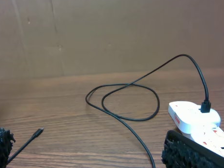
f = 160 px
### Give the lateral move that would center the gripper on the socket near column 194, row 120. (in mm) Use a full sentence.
Lining my fingers up with the socket near column 194, row 120 takes a sideways move of 185 millimetres right.

